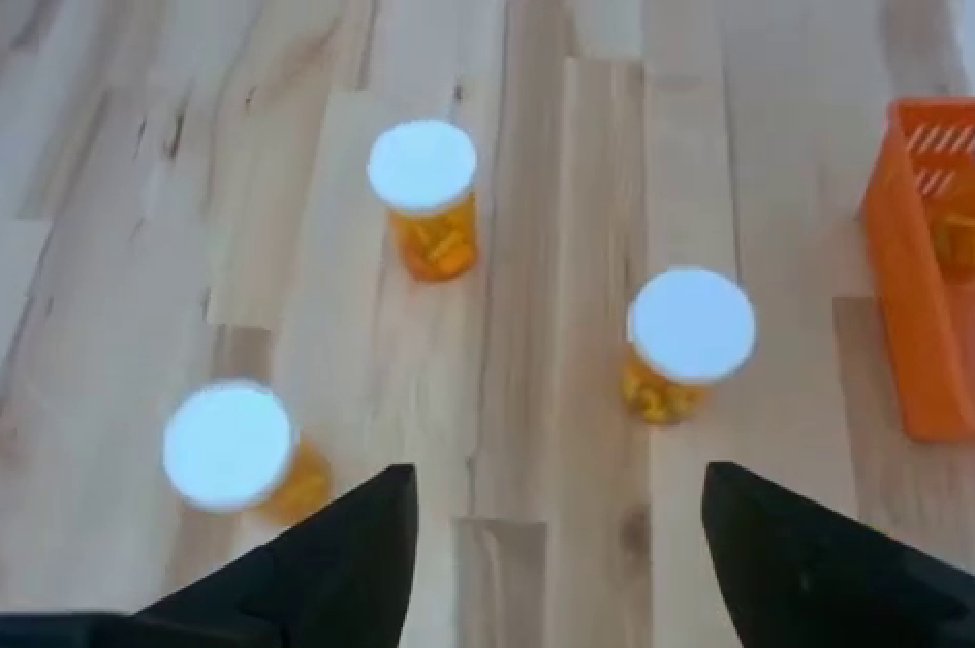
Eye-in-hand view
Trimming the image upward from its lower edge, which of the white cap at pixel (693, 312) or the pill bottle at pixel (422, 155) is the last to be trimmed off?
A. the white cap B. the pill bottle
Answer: B.
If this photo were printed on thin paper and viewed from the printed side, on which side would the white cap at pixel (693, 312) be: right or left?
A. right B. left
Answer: A.
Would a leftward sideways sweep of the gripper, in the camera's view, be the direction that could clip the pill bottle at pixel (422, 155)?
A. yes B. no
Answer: A.
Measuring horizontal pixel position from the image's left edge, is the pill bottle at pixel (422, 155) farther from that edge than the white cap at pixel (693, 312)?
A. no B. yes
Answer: A.
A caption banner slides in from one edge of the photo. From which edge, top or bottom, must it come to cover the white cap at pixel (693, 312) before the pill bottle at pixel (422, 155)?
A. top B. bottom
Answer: B.
